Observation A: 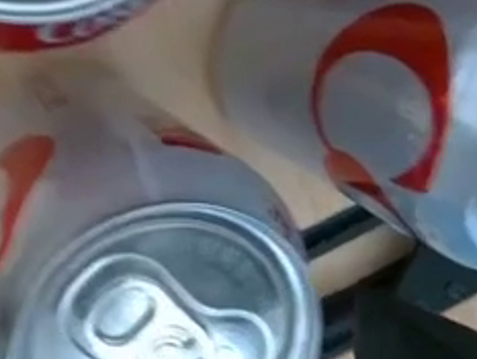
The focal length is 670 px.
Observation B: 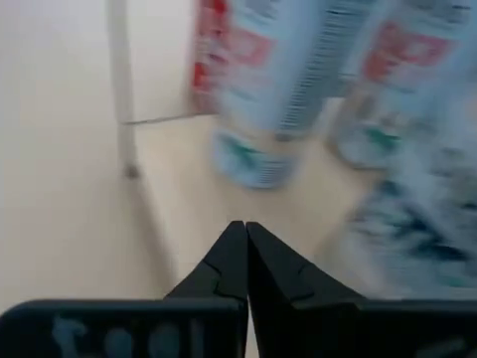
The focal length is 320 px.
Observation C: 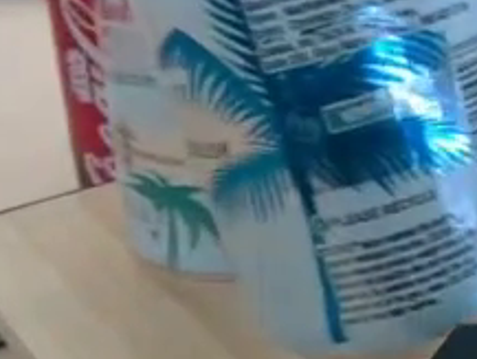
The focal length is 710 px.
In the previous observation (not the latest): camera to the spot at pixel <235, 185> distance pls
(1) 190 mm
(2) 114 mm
1

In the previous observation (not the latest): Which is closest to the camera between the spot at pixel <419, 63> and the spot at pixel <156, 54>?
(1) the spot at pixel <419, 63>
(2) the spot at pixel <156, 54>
1

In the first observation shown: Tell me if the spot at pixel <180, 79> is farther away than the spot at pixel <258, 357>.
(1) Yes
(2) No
1

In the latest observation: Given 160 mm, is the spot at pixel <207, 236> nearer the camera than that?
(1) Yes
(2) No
2

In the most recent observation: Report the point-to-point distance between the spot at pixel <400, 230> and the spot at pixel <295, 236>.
18 mm

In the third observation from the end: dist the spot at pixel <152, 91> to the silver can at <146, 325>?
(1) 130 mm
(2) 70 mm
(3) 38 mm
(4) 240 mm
1

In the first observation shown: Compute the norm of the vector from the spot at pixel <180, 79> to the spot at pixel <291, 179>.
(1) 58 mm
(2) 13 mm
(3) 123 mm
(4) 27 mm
1

